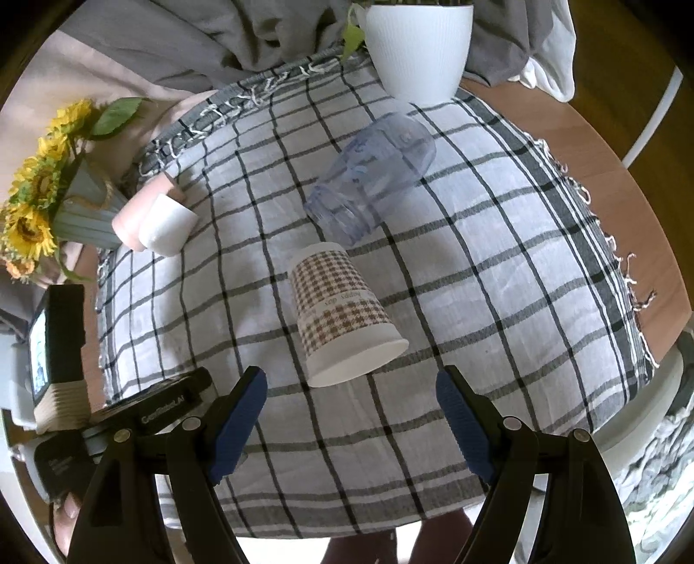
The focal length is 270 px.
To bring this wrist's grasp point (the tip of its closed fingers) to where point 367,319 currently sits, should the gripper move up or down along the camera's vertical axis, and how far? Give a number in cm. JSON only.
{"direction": "up", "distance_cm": 2.4}

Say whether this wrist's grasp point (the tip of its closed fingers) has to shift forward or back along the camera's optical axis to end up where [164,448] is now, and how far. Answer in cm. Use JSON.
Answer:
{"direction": "back", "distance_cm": 6.7}

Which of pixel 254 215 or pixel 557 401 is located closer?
pixel 557 401

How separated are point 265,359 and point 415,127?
0.249m

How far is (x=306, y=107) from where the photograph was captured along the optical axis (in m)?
0.313

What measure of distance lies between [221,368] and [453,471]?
0.236 metres

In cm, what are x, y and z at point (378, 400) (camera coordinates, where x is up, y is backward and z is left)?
(-8.3, -20.5, -2.2)

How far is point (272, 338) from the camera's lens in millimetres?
236

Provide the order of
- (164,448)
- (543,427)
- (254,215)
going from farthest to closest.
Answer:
1. (254,215)
2. (543,427)
3. (164,448)

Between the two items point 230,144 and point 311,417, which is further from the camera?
point 230,144

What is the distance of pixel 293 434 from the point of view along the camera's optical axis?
210mm

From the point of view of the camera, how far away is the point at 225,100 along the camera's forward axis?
1.044 ft

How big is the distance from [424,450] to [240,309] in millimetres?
212

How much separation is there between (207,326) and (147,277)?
153mm

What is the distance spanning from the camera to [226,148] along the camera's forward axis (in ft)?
1.067

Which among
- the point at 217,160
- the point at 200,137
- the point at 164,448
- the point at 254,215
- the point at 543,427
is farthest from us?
the point at 200,137

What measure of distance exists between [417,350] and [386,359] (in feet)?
0.102

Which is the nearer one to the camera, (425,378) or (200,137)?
(425,378)

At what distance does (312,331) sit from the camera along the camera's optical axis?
16.8 cm

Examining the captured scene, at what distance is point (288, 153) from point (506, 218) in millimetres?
261

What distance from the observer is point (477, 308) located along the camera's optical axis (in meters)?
0.206

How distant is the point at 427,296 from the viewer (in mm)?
217

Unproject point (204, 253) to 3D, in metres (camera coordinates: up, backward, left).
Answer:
(0.053, -0.280, 0.174)

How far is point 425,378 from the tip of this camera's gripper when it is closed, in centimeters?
9.7

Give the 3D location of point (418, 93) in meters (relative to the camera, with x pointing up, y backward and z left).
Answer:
(0.262, -0.262, -0.086)

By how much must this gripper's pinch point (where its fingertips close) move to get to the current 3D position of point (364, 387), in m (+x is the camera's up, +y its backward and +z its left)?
(-0.036, -0.080, -0.010)

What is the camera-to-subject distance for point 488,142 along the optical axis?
24.2cm
